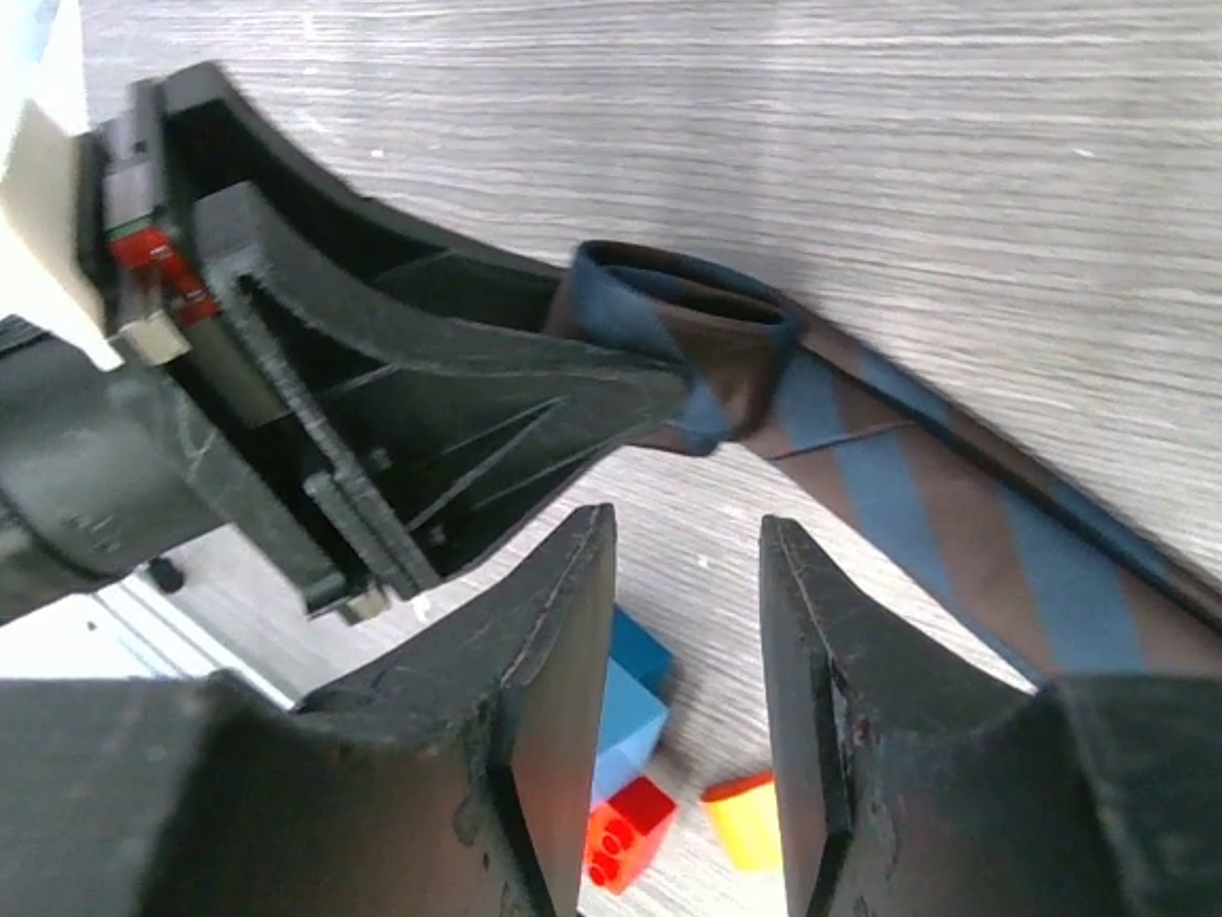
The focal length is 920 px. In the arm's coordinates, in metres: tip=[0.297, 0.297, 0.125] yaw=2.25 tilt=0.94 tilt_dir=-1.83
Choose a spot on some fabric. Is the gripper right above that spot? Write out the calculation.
Fabric: at (1072, 597)
Where the gripper would land: (951, 443)
Error right in the image ≈ 0.033 m
Error up in the image ≈ -0.032 m
Image right, in the arm's axes = (cos(yaw), sin(yaw)) = (cos(2.25), sin(2.25)) = (-0.628, 0.778)
Image up, in the arm's axes = (-sin(yaw), cos(yaw)) = (-0.778, -0.628)
Move = error right · image right + error up · image up = 0.033 · (-0.628, 0.778) + (-0.032) · (-0.778, -0.628) = (0.004, 0.046) m
Goal = tip + move = (0.297, 0.297) + (0.004, 0.046) = (0.301, 0.343) m
Distance to move = √(0.004² + 0.046²) = 0.046 m
Lined up (within 0.02 m)? 0.046 ≥ 0.02, so no
